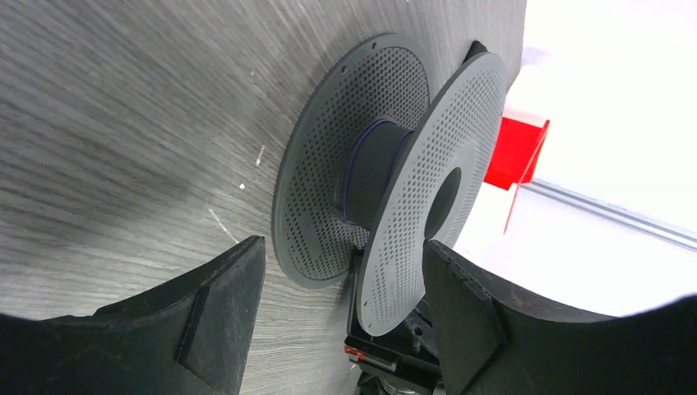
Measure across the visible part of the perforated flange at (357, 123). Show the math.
Real size ~ 17.9 cm
Opposite edges: (289, 276), (398, 34)
Size in pixels = sqrt((398 - 289)**2 + (276 - 34)**2) = 265 px
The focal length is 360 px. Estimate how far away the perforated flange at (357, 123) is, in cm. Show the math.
Distance from the camera = focal length * real size / size in pixels = 360 * 17.9 / 265 = 24.3 cm
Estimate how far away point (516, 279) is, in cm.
91.5
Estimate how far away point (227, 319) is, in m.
0.10
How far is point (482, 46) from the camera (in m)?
0.35
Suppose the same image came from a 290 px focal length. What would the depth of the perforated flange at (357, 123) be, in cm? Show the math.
Distance from the camera = focal length * real size / size in pixels = 290 * 17.9 / 265 = 19.6 cm
